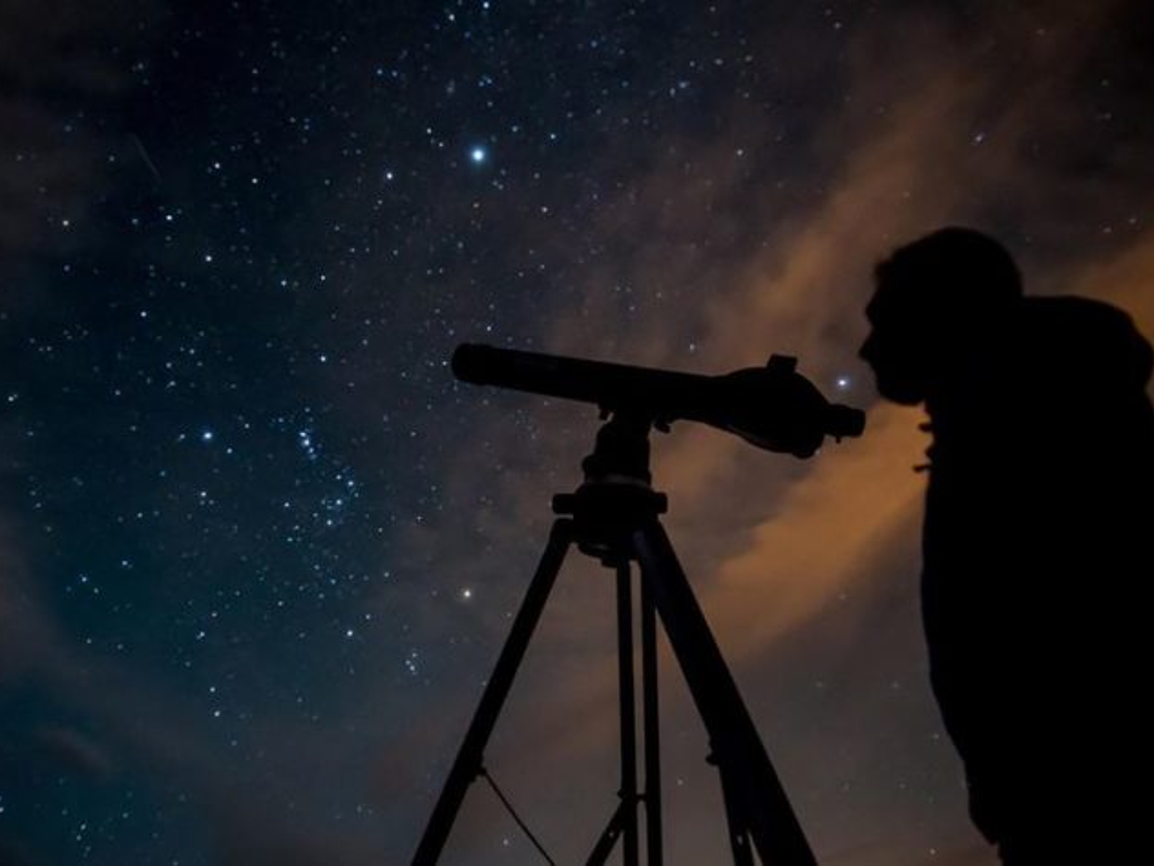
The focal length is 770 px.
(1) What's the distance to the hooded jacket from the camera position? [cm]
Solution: Looks like 96.8cm.
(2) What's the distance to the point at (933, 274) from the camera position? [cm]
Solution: Looks like 130.6cm.
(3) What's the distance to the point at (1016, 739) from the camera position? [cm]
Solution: Looks like 96.2cm.
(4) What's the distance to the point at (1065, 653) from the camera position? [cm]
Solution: Looks like 94.2cm.
